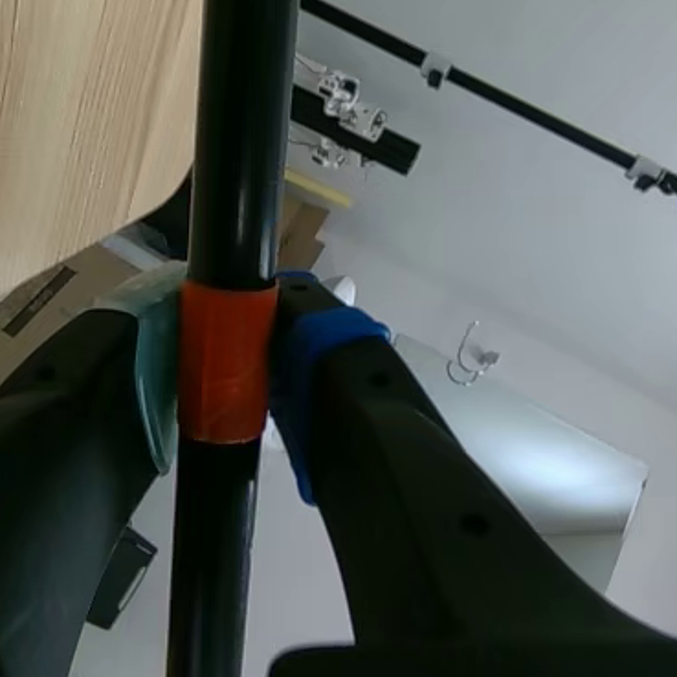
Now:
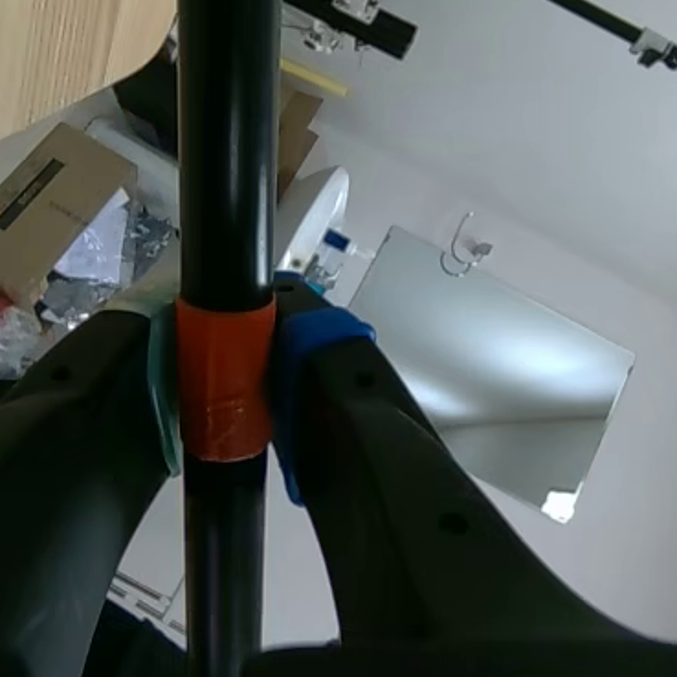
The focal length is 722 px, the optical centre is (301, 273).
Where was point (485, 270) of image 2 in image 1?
[492, 379]
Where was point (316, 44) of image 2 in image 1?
[323, 160]
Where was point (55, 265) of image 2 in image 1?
hidden
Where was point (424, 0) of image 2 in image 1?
[426, 126]
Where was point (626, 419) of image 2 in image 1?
[644, 531]
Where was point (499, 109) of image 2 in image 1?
[502, 221]
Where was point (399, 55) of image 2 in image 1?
[403, 171]
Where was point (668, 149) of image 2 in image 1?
[669, 261]
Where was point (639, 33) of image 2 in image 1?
[633, 160]
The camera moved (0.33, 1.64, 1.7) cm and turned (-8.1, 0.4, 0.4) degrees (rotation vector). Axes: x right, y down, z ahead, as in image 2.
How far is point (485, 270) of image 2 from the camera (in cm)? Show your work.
Same point in image 1: (492, 379)
Lens distortion: small
Corrected for the turn = (492, 379) rotated by (8.1, -0.4, -0.4) degrees = (485, 275)
Parallax in y = 275 - 270 = 5 px, too small to triangulate
Estimated depth: about 243.3 cm
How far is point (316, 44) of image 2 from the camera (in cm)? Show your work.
Same point in image 1: (323, 160)
Lens distortion: small
Corrected for the turn = (323, 160) rotated by (8.1, -0.4, -0.4) degrees = (317, 52)
Parallax in y = 52 - 44 = 8 px, too small to triangulate
Estimated depth: about 179.3 cm
